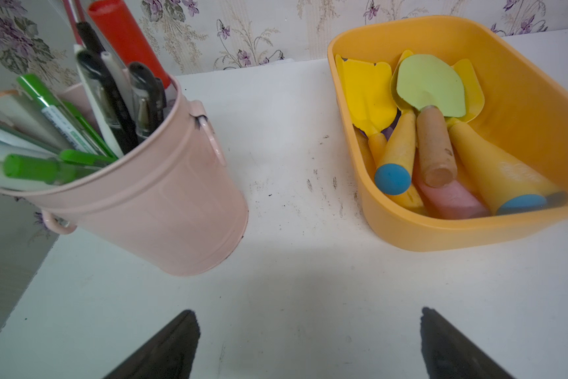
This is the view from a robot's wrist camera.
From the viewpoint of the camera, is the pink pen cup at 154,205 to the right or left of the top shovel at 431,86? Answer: left
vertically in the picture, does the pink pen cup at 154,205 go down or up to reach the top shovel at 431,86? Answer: up
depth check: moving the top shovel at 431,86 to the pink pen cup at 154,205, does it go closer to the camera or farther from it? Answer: closer
